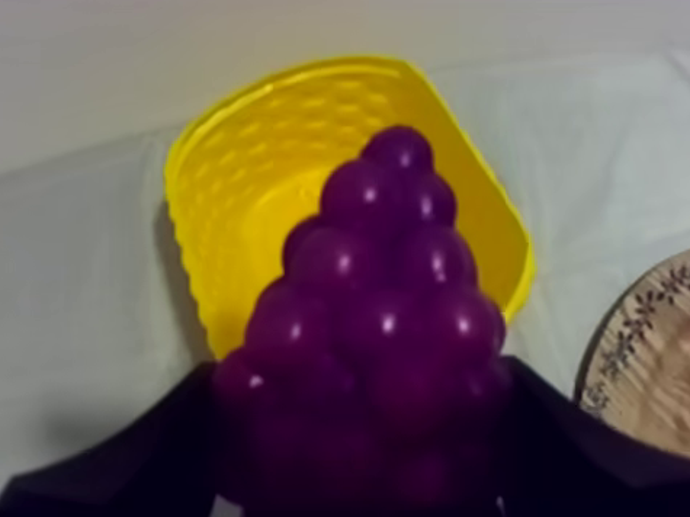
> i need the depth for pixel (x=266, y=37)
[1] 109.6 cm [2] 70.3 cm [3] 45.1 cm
3
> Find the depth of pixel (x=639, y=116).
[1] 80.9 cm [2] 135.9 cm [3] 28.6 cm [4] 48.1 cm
4
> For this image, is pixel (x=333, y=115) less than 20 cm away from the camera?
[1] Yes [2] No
2
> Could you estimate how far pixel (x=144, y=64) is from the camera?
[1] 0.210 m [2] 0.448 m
2
